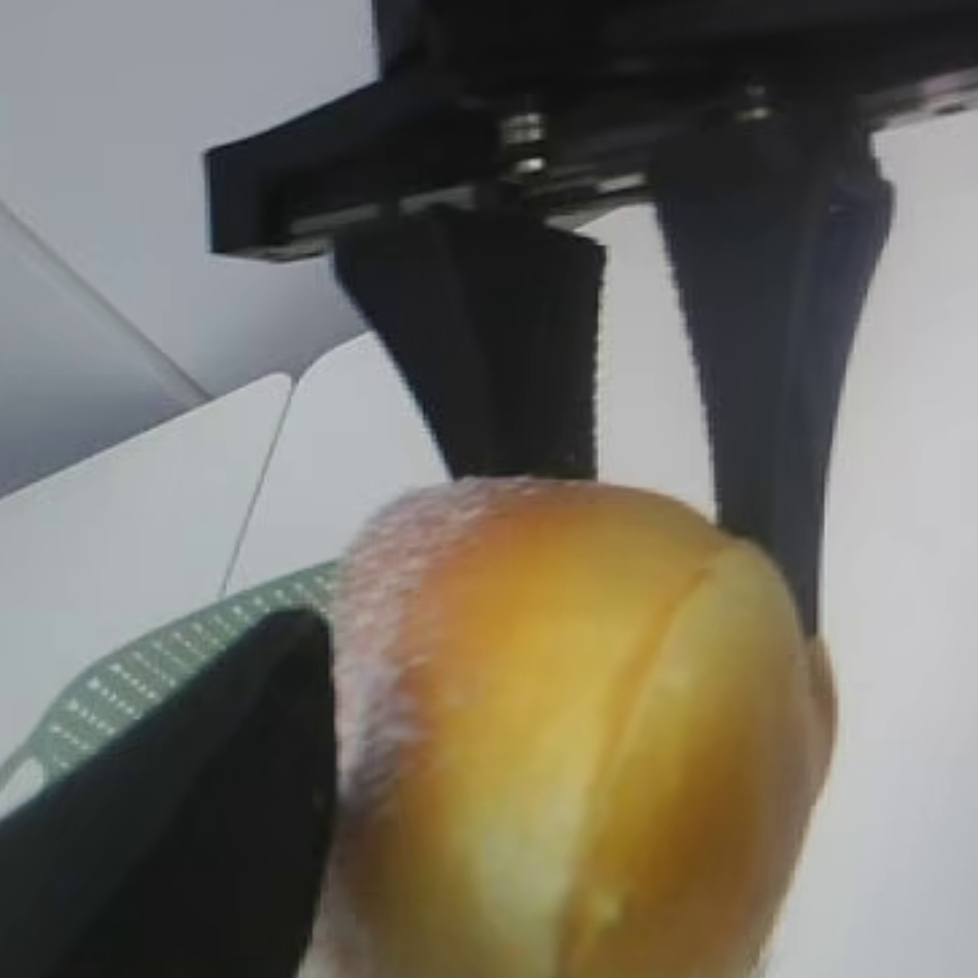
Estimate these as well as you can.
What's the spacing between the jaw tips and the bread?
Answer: 1.6 centimeters
